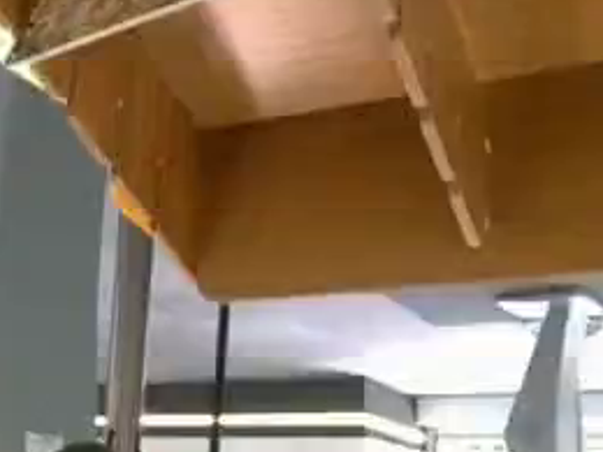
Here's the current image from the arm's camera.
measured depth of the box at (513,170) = 0.294 m
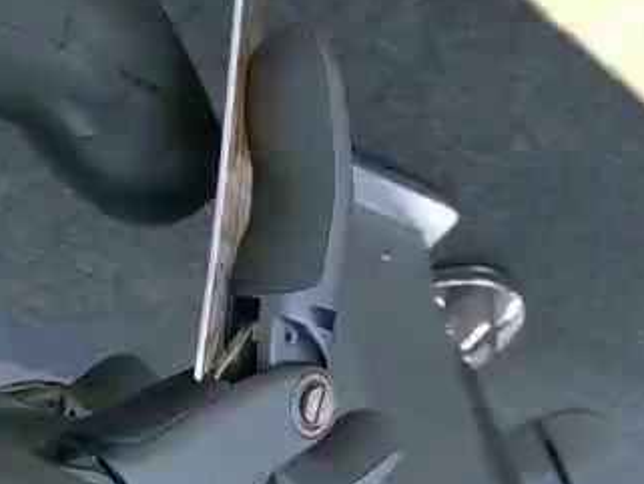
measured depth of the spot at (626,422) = 2.319 m
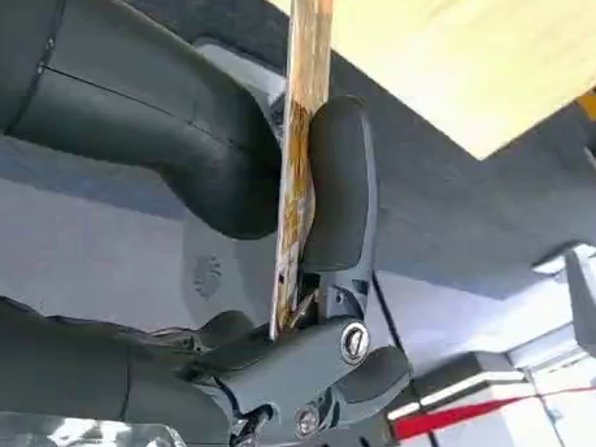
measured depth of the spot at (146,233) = 1.976 m
